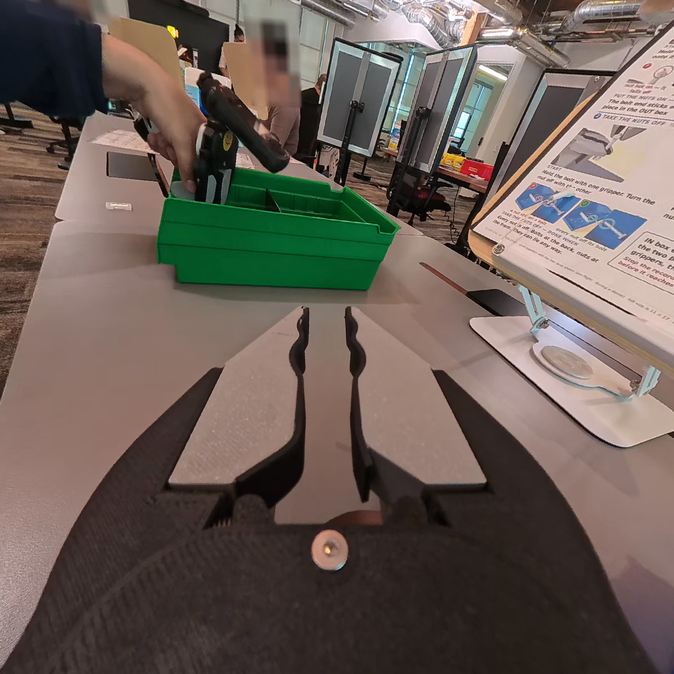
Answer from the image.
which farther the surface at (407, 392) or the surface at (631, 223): the surface at (631, 223)
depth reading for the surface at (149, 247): 43 centimeters
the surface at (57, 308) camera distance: 29 centimeters
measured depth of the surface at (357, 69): 112 centimeters
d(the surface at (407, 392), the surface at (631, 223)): 36 centimeters
